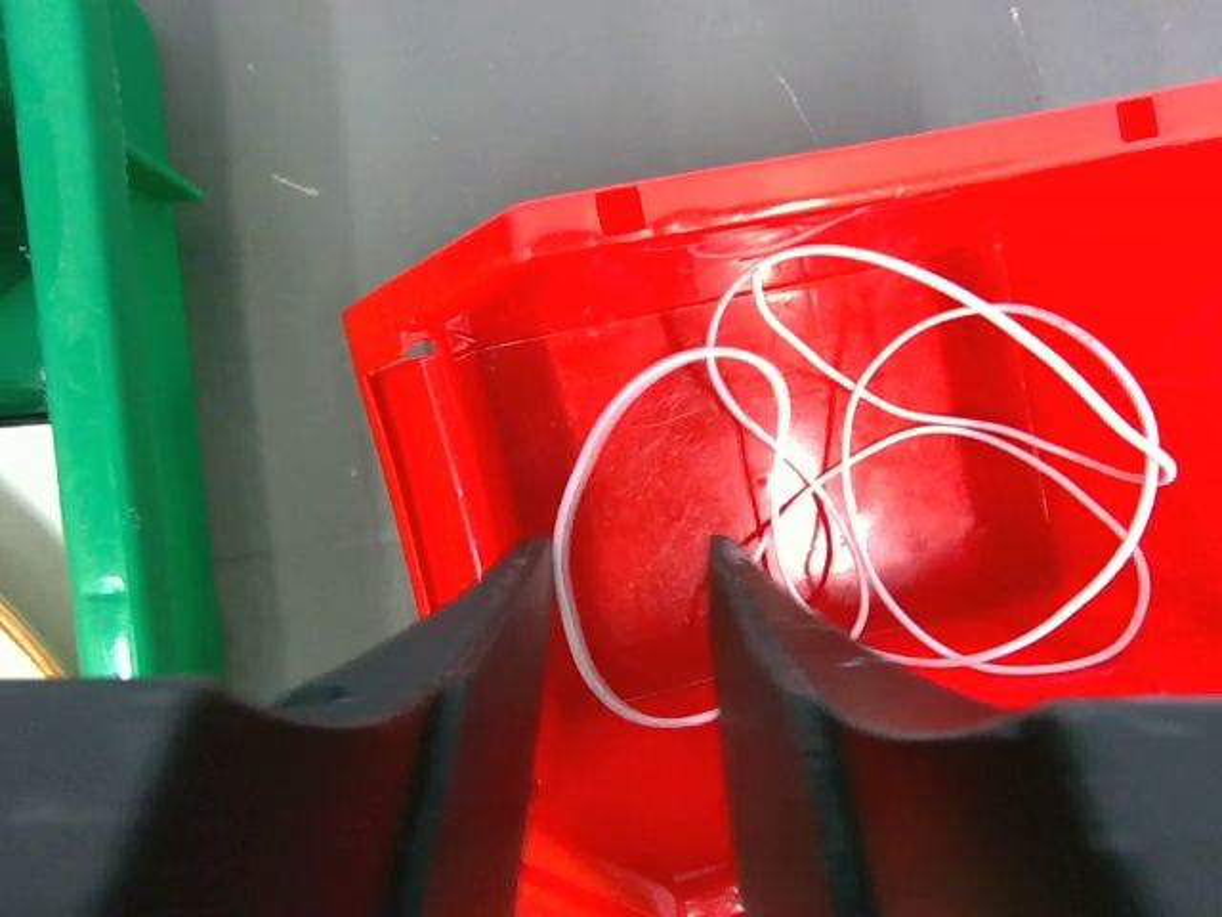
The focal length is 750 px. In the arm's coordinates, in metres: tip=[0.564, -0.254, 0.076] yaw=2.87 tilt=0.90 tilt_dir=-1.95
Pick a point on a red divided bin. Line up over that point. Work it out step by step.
Red divided bin: pixel (516, 335)
Spot straight below the gripper: (605, 537)
Error right in the image ≈ -0.022 m
Error up in the image ≈ 0.050 m
Image right, in the arm's axes = (cos(yaw), sin(yaw)) = (cos(2.87), sin(2.87)) = (-0.963, 0.268)
Image up, in the arm's axes = (-sin(yaw), cos(yaw)) = (-0.268, -0.963)
Move = error right × image right + error up × image up = -0.022 × (-0.963, 0.268) + 0.050 × (-0.268, -0.963) = (0.008, -0.054) m
Goal = tip + move = (0.564, -0.254) + (0.008, -0.054) = (0.572, -0.308) m
Distance to move = √(0.008² + (-0.054)²) = 0.055 m
Lined up before moving (within 0.02 m)? 0.055 ≥ 0.02, so no
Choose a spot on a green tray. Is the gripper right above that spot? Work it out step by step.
Green tray: pixel (96, 354)
Spot straight below the gripper: (605, 537)
Error right in the image ≈ -0.089 m
Error up in the image ≈ 0.035 m
Image right, in the arm's axes = (cos(yaw), sin(yaw)) = (cos(2.87), sin(2.87)) = (-0.963, 0.268)
Image up, in the arm's axes = (-sin(yaw), cos(yaw)) = (-0.268, -0.963)
Move = error right × image right + error up × image up = -0.089 × (-0.963, 0.268) + 0.035 × (-0.268, -0.963) = (0.076, -0.058) m
Goal = tip + move = (0.564, -0.254) + (0.076, -0.058) = (0.640, -0.312) m
Distance to move = √(0.076² + (-0.058)²) = 0.096 m
Lined up (within 0.02 m)? 0.096 ≥ 0.02, so no
